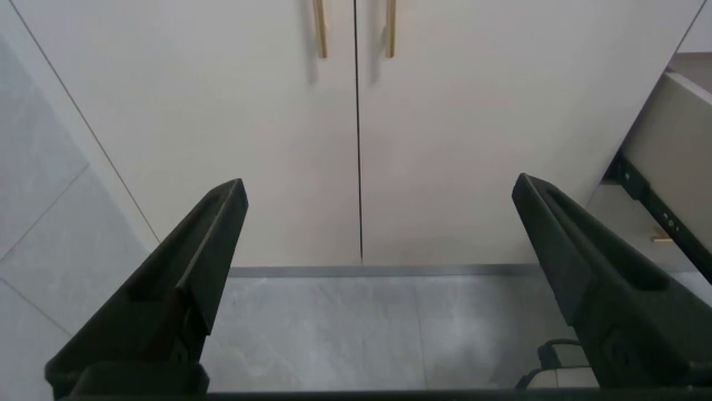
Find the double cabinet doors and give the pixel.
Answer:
[356,134]

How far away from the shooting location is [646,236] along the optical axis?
0.64 metres
